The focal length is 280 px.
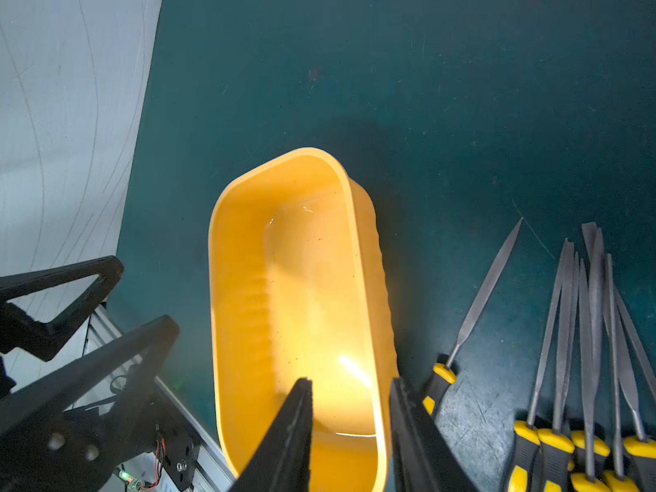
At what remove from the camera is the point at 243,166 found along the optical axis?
1.171ft

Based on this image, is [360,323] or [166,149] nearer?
[360,323]

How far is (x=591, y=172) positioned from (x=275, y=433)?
0.760ft

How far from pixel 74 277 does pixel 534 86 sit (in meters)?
0.352

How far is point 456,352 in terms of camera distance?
0.202 m

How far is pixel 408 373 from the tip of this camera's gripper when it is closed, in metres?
0.149

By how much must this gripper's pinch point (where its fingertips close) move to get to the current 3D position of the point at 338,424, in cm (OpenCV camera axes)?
(0.6, 10.3, 15.9)

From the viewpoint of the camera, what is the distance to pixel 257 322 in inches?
11.69

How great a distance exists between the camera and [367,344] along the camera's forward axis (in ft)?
0.585

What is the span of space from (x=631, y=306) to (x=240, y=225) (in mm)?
311

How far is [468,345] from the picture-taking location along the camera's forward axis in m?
0.202

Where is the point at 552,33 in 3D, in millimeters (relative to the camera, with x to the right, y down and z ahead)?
(164, -145, 194)

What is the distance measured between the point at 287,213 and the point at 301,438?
0.790 ft

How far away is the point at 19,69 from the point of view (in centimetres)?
41.5

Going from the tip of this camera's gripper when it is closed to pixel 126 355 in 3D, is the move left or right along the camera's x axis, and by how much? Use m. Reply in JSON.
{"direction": "left", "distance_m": 0.108}

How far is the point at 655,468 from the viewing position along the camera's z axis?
0.145 meters

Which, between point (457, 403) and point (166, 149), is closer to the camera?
point (457, 403)

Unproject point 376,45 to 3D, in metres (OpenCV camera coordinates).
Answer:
(0.048, -0.185, 0.270)

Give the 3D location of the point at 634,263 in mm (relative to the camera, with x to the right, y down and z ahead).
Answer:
(185, 10, 159)

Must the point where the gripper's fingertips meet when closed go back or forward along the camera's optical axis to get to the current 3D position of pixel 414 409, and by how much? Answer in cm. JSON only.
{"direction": "back", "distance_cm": 1.7}

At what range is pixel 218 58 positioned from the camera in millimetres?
411

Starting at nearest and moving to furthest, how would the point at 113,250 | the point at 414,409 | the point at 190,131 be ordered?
the point at 414,409 < the point at 190,131 < the point at 113,250

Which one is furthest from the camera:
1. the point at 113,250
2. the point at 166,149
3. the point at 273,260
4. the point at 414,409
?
the point at 113,250

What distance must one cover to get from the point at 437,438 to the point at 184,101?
53.2 cm

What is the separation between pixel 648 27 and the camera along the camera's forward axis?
16.7 centimetres

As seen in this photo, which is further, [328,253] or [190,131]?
[190,131]

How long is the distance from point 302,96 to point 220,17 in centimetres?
23.4
